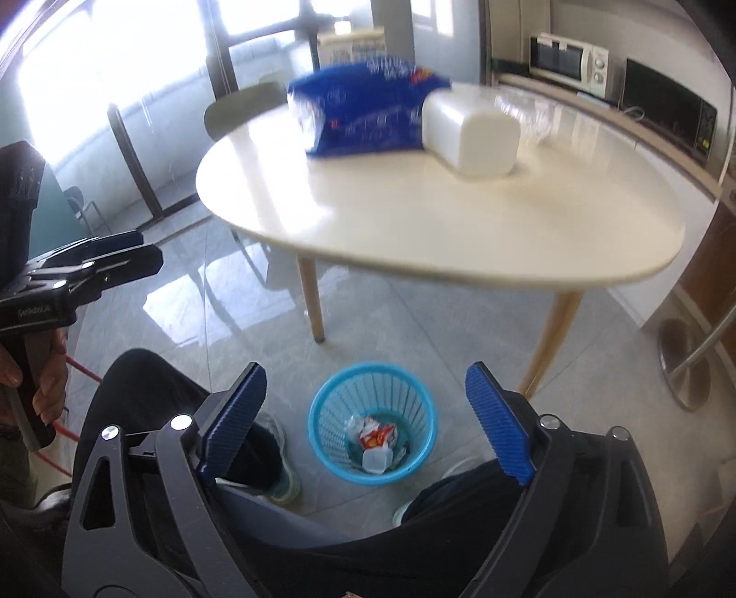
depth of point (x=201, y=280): 1.270 meters
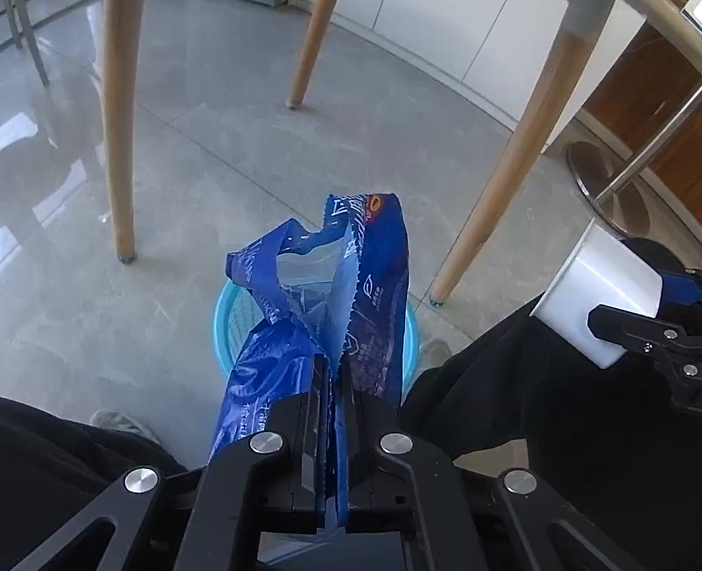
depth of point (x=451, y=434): 0.514 meters
